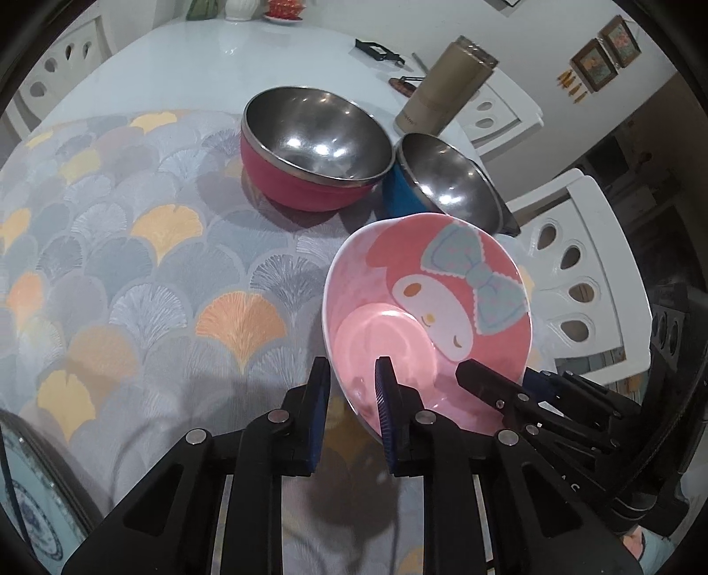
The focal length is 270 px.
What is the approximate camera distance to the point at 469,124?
1.750 ft

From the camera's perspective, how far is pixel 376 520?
141 millimetres

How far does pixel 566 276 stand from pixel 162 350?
0.522 m

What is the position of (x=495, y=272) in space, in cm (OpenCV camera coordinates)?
(9.7, -1.5, 16.4)

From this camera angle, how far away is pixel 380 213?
0.801ft

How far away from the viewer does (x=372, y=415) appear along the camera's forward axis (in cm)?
14.7

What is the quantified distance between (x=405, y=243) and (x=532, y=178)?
5.088 feet

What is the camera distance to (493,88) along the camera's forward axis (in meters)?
0.471

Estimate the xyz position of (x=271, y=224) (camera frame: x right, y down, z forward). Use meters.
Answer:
(-0.060, -0.053, 0.194)

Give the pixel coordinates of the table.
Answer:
[186, 49]

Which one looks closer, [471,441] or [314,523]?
[471,441]

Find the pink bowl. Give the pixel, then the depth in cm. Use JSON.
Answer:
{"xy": [425, 310], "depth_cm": 19.4}

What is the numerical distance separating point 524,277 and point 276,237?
1.001 ft

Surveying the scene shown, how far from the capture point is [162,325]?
138 millimetres

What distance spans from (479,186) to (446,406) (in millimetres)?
211

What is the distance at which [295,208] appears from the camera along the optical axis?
8.18 inches

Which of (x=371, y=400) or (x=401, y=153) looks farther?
(x=401, y=153)

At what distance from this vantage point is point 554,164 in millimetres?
1046

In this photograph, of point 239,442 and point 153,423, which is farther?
point 153,423

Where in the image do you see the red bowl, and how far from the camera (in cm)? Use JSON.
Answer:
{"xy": [310, 155], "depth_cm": 21.7}
